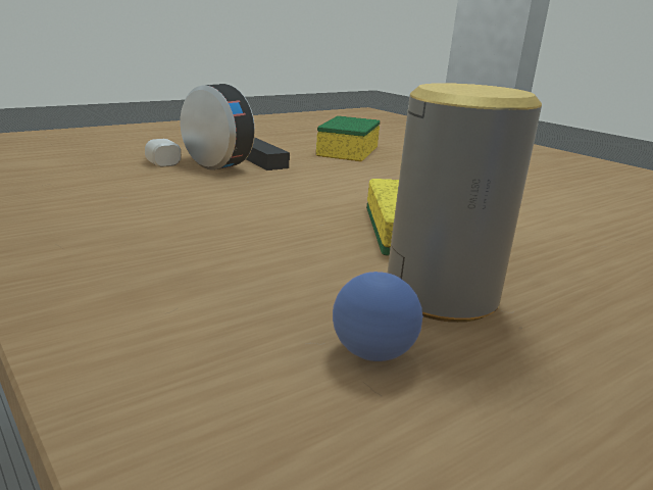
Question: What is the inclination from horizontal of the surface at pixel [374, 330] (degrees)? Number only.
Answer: 79

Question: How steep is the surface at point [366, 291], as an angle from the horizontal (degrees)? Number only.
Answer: 34

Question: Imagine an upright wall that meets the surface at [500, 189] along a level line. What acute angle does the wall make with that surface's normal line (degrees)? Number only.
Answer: 90

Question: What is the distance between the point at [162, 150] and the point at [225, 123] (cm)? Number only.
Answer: 8.0

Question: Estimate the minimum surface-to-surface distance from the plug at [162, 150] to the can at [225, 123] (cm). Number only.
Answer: 0.7

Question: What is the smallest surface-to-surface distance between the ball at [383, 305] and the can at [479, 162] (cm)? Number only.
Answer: 2.8

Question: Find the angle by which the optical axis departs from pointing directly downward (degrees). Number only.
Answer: 68

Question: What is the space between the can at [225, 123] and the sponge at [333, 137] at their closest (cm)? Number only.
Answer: 10.8

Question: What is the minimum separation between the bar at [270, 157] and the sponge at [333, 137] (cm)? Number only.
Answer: 5.9

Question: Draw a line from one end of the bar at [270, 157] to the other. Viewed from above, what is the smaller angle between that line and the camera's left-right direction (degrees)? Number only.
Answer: 57

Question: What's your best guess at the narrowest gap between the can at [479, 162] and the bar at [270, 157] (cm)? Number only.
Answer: 26.9

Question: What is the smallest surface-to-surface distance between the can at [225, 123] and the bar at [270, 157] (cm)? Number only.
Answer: 1.8

